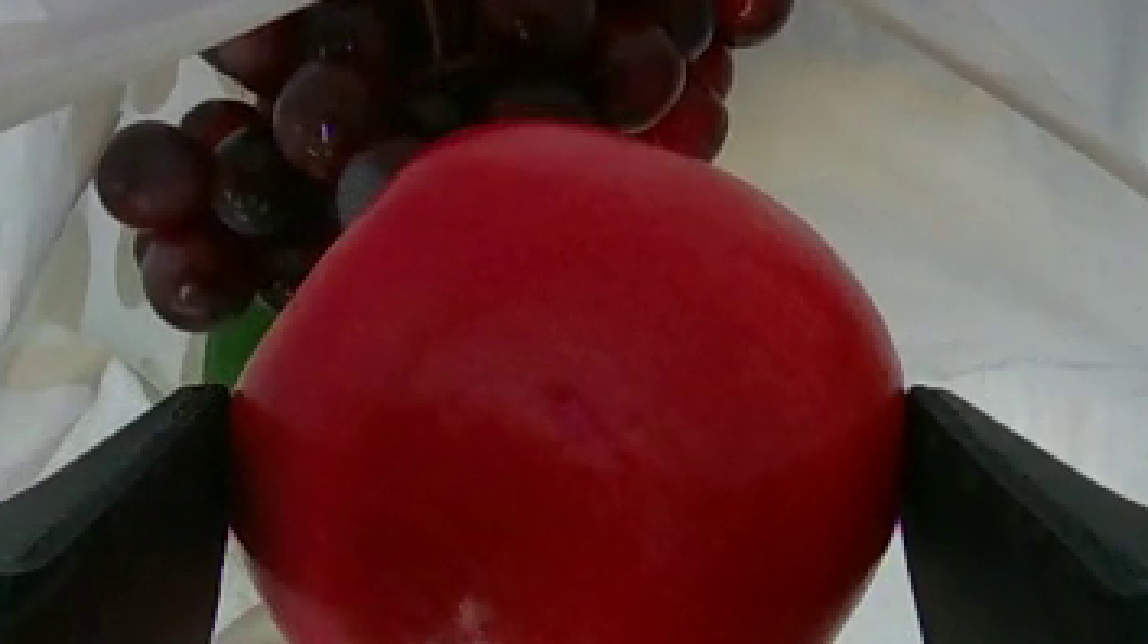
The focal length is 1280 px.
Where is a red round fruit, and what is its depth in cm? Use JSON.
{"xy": [564, 437], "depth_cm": 12.2}
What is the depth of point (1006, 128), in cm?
30.1
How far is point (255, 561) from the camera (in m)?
0.14
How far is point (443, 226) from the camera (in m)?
0.13
